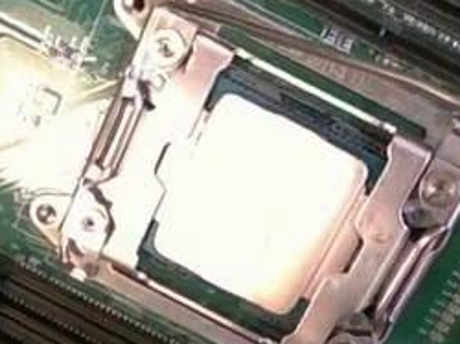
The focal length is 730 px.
Euclidean distance the motherboard at (11, 116) to the cpu at (251, 208) (inches): 2.5
the cpu span across (inches): 1.5
camera range to the metal load plate (inches): 6.5
